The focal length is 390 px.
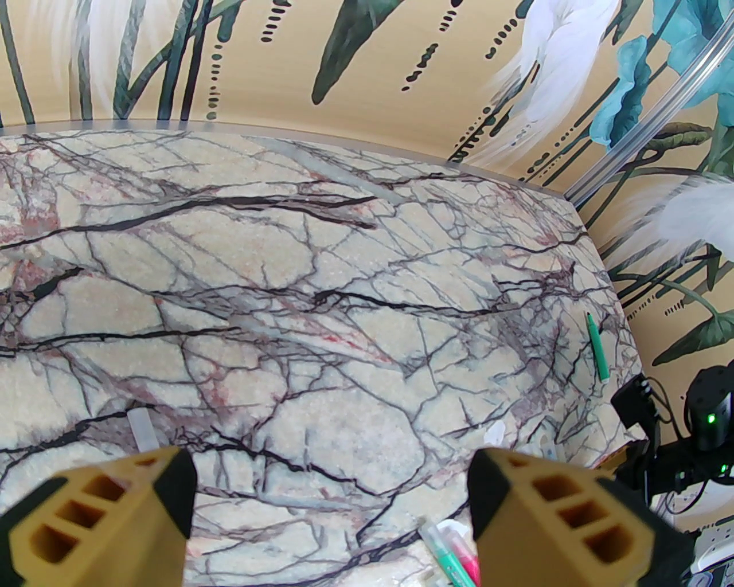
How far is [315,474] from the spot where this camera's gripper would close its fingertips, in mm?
194

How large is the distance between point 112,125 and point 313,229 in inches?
10.09

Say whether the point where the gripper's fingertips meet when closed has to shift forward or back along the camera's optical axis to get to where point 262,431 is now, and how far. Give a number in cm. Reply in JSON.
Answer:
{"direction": "forward", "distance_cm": 16.9}

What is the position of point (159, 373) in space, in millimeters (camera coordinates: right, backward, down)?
(-125, -250, 66)

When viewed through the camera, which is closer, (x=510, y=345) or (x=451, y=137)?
(x=510, y=345)

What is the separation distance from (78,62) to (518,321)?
0.592 m

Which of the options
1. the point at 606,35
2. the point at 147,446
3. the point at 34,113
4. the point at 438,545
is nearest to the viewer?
the point at 147,446

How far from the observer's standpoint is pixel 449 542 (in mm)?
256

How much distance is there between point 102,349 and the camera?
0.239m

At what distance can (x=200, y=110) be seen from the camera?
396mm

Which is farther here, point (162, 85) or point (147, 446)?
point (162, 85)

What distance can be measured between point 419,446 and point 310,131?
391 millimetres

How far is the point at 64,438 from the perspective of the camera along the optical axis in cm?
19.5

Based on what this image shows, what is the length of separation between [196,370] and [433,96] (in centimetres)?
43.3

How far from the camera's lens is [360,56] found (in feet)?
1.247

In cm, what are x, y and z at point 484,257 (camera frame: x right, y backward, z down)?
(19.4, -46.5, -3.1)

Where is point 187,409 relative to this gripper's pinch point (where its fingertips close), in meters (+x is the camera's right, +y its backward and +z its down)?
(-0.098, -0.155, 0.045)

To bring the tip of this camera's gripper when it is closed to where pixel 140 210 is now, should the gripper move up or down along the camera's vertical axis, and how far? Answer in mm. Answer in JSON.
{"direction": "up", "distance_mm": 110}

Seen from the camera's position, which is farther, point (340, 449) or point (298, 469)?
point (340, 449)

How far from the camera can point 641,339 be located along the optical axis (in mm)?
606

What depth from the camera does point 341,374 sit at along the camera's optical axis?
1.017 feet

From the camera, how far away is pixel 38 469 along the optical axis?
0.174 meters

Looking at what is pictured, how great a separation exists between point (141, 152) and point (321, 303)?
0.237m

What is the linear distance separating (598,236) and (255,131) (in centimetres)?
76.8

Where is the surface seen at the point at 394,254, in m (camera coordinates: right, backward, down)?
(0.065, -0.401, -0.029)

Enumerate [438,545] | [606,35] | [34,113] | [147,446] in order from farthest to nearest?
1. [606,35]
2. [34,113]
3. [438,545]
4. [147,446]

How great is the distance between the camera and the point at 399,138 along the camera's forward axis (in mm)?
517
